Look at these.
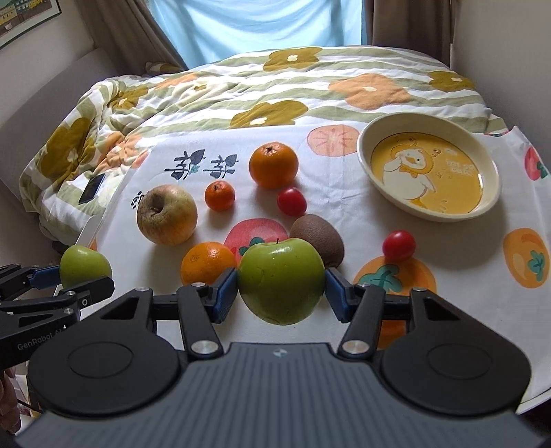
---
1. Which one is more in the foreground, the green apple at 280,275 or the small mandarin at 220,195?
the green apple
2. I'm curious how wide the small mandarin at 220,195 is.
approx. 0.039 meters
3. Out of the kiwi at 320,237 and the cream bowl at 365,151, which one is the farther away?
the cream bowl
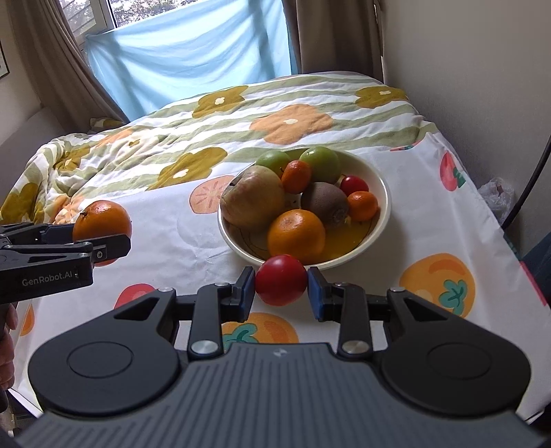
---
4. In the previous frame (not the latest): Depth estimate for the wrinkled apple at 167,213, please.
approx. 0.256 meters
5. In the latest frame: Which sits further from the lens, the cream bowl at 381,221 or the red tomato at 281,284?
the cream bowl
